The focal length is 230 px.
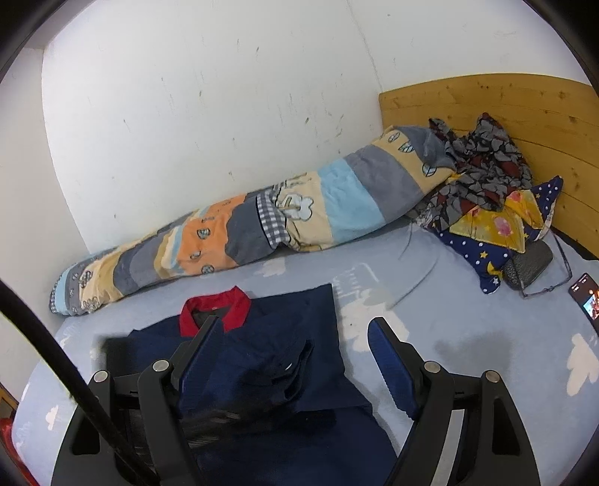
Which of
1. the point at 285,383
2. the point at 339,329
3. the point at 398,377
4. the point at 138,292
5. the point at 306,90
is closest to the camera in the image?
the point at 398,377

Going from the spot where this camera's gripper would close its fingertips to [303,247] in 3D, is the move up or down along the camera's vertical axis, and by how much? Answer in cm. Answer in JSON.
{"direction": "up", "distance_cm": 6.1}

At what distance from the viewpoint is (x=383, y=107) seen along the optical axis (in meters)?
0.92

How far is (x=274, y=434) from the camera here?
0.706 feet

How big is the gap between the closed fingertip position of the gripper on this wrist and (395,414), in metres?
0.18

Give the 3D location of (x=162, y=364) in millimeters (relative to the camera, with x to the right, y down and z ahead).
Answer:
(-51, 40, 68)

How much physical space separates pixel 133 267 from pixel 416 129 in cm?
92.2

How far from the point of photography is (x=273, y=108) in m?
0.89

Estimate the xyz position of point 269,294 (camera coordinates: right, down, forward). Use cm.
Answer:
(-6.2, 7.9, 47.5)

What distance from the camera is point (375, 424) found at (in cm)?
19.3

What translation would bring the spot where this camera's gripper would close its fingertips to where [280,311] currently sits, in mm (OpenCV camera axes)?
(-34, 62, 279)

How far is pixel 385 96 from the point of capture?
0.85m

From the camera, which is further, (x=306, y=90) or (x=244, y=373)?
(x=306, y=90)

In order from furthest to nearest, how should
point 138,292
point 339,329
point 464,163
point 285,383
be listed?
point 138,292 > point 464,163 > point 339,329 > point 285,383

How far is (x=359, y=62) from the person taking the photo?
81.2 centimetres

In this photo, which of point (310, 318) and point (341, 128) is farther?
point (341, 128)

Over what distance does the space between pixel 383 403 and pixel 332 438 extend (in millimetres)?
70

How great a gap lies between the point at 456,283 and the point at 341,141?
0.93 metres

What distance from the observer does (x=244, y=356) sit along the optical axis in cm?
33.4

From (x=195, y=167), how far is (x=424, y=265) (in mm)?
1022

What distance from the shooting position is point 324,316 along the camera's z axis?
1.193 ft

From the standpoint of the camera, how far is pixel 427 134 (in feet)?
1.46

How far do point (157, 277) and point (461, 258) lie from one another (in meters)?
0.79

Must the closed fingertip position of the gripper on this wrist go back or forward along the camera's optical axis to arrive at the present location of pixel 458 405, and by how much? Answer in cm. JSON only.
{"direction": "back", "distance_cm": 7.2}

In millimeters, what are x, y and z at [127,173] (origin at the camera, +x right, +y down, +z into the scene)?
(-878, -428, 885)

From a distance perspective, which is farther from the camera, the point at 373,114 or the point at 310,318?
the point at 373,114

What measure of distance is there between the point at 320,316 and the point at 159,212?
3.441ft
